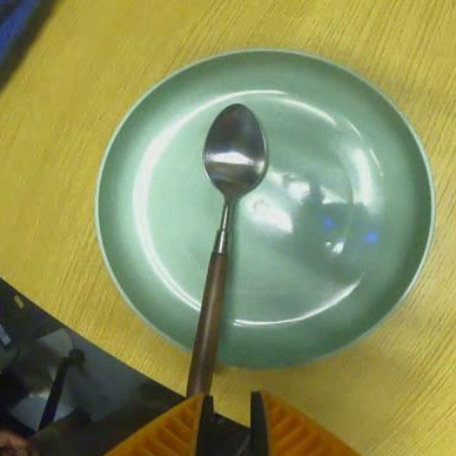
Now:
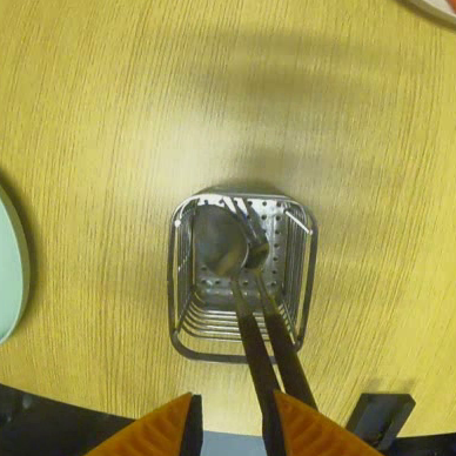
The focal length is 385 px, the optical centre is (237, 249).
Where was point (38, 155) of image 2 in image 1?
[446, 135]
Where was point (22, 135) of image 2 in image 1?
[430, 103]
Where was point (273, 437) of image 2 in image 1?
on the gripper
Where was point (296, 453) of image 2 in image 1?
on the gripper
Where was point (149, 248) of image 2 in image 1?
out of view
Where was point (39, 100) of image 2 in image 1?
out of view
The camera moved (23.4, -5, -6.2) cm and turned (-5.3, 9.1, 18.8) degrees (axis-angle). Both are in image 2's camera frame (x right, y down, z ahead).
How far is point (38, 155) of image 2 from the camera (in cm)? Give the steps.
Same point in image 1: (446, 135)
Lens distortion: too large to triangulate
Depth by eye ≈ 28.7 cm
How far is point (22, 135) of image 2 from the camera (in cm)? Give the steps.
Same point in image 1: (430, 103)
Lens distortion: too large to triangulate
Depth by eye ≈ 28.4 cm
